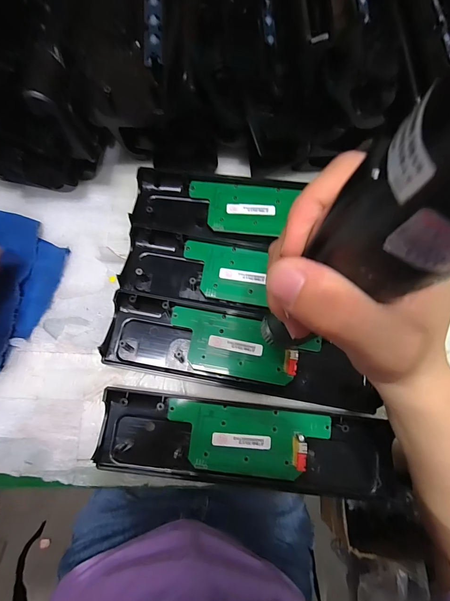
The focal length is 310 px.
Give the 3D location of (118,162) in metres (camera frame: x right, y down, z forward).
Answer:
(-0.118, -0.151, 0.347)

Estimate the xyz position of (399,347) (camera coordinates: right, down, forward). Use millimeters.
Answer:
(59, 16, 107)

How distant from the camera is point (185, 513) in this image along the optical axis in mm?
393

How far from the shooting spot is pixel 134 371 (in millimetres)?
276

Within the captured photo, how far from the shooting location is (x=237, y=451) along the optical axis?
0.832 ft

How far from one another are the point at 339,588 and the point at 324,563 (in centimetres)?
6.8

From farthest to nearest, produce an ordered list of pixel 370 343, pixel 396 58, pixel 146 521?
pixel 146 521 > pixel 396 58 > pixel 370 343

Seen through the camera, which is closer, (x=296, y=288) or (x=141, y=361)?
(x=296, y=288)

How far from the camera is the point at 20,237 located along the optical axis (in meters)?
0.301

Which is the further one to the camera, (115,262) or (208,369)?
(115,262)

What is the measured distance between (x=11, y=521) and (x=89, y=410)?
39.36 inches

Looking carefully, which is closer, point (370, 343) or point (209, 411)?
point (370, 343)

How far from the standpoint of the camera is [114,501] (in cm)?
38.4

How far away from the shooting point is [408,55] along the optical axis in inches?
11.12

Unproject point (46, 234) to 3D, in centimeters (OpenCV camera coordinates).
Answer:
(-18.0, -6.5, 30.9)

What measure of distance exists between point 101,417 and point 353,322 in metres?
0.236

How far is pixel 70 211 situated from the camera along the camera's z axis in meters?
0.322

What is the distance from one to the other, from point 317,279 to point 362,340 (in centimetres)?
2.5

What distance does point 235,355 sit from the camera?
0.278 metres

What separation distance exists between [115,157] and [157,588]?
17.80 inches

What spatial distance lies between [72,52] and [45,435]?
0.329 meters

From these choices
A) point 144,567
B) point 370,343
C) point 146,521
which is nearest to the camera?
point 370,343

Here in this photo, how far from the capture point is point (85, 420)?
26.1 cm
